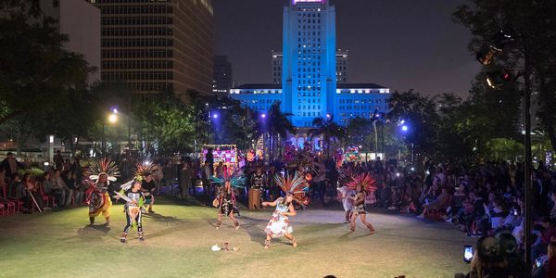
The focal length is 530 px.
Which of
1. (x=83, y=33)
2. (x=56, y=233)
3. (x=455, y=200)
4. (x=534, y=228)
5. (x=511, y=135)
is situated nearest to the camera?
(x=534, y=228)

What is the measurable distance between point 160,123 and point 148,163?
2904cm

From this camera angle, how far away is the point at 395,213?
21.6 m

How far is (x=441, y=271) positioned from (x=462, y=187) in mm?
8740

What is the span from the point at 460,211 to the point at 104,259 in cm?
1188

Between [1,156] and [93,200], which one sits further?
[1,156]

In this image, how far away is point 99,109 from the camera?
44.2 meters

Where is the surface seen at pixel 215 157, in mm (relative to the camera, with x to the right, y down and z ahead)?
(-4456, 1353, 37719)

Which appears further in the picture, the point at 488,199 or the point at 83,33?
the point at 83,33

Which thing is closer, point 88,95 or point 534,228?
point 534,228

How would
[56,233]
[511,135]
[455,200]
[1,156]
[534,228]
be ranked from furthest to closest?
[1,156] > [511,135] > [455,200] > [56,233] > [534,228]

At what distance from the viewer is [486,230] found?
1506 centimetres

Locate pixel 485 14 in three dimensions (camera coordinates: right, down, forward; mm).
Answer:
(8140, -4899, 20812)

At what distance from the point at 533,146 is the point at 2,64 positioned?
5550 centimetres

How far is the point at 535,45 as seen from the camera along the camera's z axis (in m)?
18.1

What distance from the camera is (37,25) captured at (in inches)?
771

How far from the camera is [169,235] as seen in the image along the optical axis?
15.3 meters

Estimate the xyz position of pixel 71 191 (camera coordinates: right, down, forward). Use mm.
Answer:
(-8645, 2195, 22203)

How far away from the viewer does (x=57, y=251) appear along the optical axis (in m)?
12.8

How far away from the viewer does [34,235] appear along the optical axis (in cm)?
1488

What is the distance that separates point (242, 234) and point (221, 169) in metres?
5.79

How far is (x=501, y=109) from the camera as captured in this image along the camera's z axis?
73.3ft

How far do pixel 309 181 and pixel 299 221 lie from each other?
6301mm
